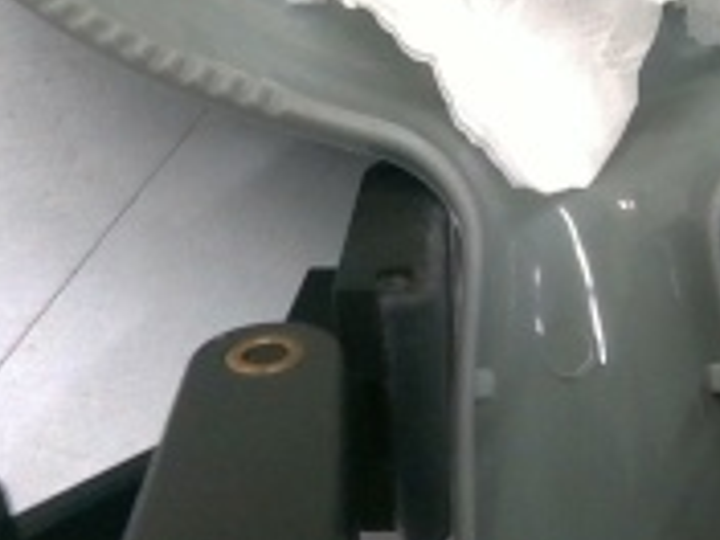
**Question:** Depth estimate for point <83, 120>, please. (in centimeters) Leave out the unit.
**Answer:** 12.2

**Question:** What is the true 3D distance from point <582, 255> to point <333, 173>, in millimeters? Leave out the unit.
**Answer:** 35

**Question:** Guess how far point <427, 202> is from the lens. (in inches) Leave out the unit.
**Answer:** 3.8

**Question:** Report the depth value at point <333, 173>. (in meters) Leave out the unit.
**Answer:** 0.115

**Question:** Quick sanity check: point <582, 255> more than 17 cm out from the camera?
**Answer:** no

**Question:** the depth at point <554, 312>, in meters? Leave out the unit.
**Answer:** 0.095

